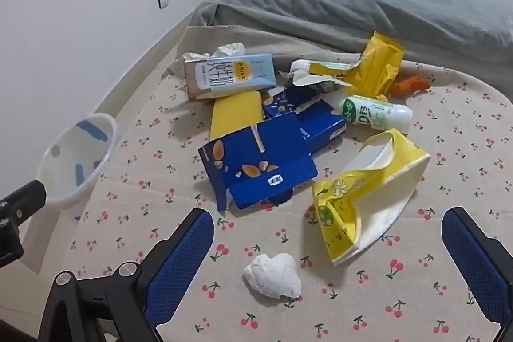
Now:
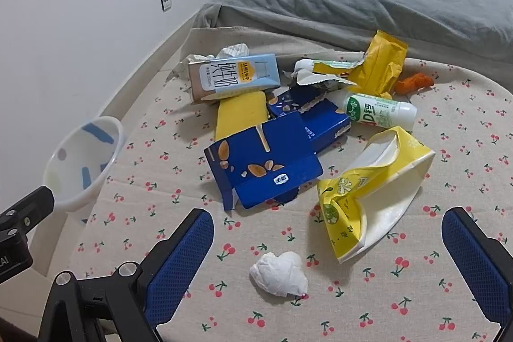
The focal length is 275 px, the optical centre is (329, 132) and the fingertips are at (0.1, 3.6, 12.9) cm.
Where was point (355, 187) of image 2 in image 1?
[350, 189]
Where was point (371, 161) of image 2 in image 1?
[367, 163]
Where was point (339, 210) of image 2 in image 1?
[334, 212]
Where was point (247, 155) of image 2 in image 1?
[242, 155]
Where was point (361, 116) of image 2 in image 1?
[357, 118]
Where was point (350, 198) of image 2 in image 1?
[345, 200]
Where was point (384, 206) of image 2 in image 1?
[379, 208]
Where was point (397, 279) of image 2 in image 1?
[391, 282]
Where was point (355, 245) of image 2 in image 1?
[349, 248]
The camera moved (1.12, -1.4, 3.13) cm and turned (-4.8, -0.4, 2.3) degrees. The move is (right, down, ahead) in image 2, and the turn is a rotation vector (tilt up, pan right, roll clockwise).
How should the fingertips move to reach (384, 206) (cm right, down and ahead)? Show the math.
Same point in image 1: (379, 208)
Lens distortion: small
With the camera's turn undone = (379, 208) rotated by (4.8, 0.4, -2.3) degrees = (383, 182)
Disparity in y = 182 - 206 = -24 px
Pixels from centre = 182 - 132 = 50 px
Depth = (focal length * move down - pixels from centre * move ahead) / disparity = (275 * (-1.4) - 50 * 3.13) / (-24) = (-385 - 156.5) / (-24) = -541.5 / (-24) = 22.6 cm
Right of the camera ≈ 4.7 cm
Down from the camera ≈ 6.3 cm
From the fingertips = (right, down, depth) - fingertips = (4.7, 6.3, 22.6) - (0.1, 3.6, 12.9) = (4.6, 2.7, 9.7) cm
Is that point where the fingertips would close? no
